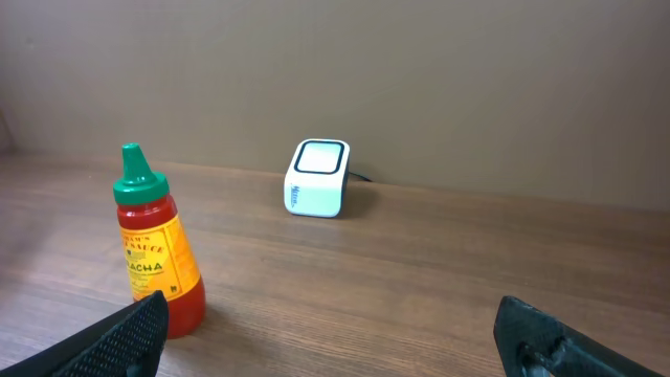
Please tell me the depth of the spot at (57, 112) as seen from the camera. Use centimeters. No need to be exact.
79 centimetres
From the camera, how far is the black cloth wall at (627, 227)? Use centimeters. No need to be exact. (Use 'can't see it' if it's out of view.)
can't see it
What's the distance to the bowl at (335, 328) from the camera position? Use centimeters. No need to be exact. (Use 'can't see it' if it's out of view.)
can't see it
